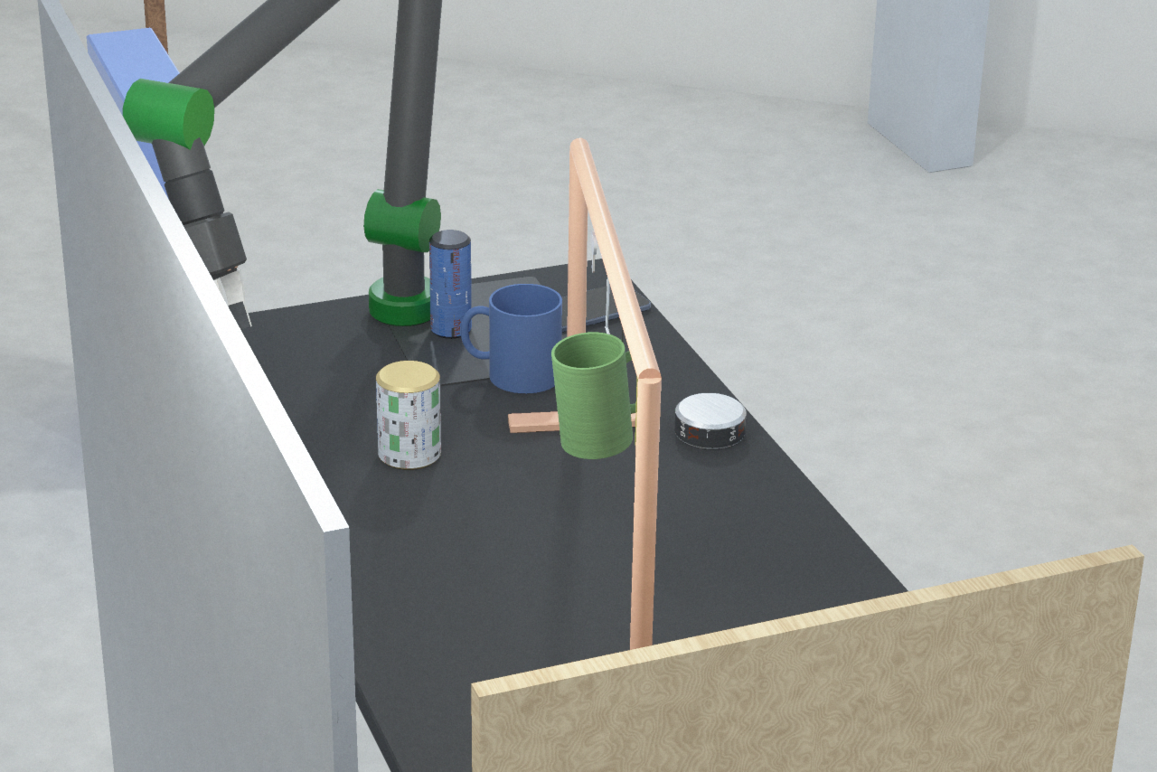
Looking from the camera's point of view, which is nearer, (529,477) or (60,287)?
(529,477)

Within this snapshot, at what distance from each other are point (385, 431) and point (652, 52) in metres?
3.51

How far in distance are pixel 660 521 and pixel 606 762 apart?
27.67 inches

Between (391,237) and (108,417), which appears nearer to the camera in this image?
(108,417)

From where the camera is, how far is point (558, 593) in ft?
8.50

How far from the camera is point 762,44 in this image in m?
6.06

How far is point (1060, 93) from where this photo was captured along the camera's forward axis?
19.395 ft

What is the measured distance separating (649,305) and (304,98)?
120.30 inches

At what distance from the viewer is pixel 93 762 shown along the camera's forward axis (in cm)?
369.7

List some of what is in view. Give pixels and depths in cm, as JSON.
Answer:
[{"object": "mug", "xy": [520, 336], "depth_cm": 293.5}]

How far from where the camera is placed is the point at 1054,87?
232.61 inches

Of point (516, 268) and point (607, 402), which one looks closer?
point (607, 402)

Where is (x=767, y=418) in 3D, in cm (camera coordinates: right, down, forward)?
(36.8, 6.2, 466.7)

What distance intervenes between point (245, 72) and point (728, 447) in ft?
2.35

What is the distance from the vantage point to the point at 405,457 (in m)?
2.80

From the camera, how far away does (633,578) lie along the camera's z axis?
2360 millimetres

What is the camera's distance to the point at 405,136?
3.04 metres

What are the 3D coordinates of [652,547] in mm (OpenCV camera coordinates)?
(72, 157, 2338)
